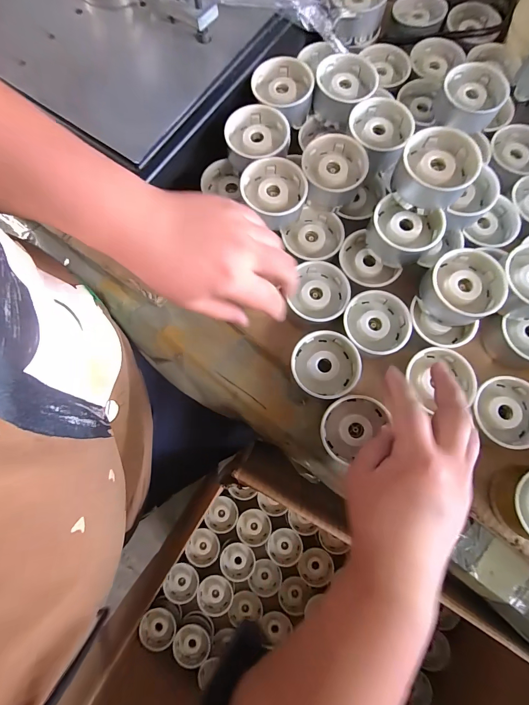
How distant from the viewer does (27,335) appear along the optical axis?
0.193 metres

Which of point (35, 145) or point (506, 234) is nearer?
point (35, 145)

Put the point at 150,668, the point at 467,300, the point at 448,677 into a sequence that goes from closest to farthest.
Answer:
the point at 467,300
the point at 150,668
the point at 448,677

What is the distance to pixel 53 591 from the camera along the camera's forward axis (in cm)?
16.7

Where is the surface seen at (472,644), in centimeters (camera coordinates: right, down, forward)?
(39.6, 56.1, 61.2)

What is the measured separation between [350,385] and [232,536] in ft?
1.562

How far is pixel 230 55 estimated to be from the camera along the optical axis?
1.131ft

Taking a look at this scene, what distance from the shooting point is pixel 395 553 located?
20.7 cm

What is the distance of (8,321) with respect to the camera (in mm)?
183

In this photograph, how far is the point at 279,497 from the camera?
1.154 ft

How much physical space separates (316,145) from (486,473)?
0.376 m

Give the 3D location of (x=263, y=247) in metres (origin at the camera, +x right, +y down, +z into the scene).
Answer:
(-0.001, -0.078, 0.243)

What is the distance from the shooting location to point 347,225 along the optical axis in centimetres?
35.6

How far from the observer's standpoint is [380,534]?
21.4 centimetres

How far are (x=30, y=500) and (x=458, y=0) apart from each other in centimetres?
71.1

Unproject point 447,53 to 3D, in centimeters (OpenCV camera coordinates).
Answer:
(23.1, -37.8, 42.5)

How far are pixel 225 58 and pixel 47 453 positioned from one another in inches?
16.20

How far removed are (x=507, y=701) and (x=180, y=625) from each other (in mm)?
575

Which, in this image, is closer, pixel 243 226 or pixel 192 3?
pixel 243 226

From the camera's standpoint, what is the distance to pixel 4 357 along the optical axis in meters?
0.176

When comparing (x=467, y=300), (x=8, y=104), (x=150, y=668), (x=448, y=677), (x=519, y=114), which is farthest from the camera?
(x=448, y=677)

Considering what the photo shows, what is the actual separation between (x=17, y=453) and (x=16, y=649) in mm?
92

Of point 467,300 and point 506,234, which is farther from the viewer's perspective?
point 506,234
